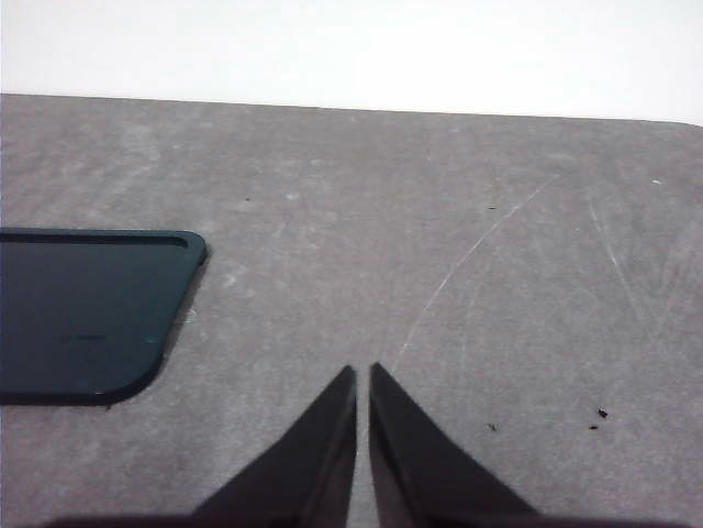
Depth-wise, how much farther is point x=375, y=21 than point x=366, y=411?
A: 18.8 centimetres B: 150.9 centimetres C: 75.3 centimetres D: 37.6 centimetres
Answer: D
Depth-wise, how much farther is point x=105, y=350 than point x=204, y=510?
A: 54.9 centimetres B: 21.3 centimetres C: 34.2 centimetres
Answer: B
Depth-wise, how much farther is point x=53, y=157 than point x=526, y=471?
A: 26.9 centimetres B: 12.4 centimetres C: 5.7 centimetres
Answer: A
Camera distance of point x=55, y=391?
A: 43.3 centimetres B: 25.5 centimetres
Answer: B
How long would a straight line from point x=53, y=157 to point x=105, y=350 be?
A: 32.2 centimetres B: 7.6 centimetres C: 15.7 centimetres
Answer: A
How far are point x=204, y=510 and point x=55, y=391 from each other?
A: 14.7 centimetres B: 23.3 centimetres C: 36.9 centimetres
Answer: B
